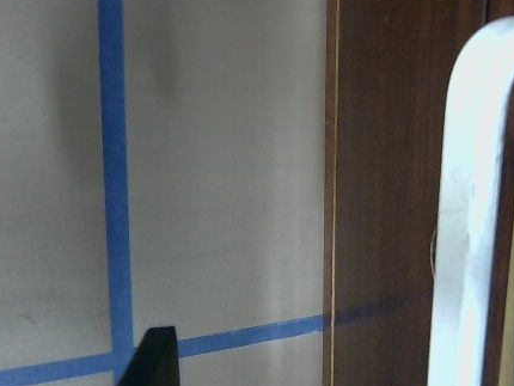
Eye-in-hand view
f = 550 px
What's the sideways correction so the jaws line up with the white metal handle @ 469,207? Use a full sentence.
I need to move sideways to line up with the white metal handle @ 469,207, and the move is 1.0 inches right.
